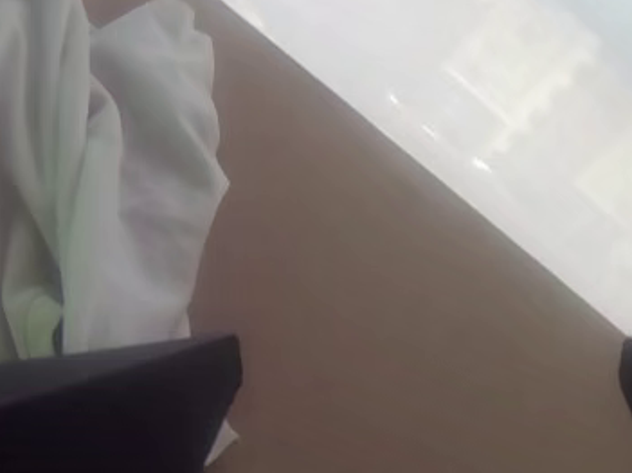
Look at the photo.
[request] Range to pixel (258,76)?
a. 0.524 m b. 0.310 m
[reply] a
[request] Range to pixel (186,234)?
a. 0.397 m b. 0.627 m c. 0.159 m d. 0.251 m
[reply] a
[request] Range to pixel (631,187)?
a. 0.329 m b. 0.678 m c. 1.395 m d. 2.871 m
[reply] b
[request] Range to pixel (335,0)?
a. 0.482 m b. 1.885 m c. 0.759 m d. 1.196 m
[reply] c
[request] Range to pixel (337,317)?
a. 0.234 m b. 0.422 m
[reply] b
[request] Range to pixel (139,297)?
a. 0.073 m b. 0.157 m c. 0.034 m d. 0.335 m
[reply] d
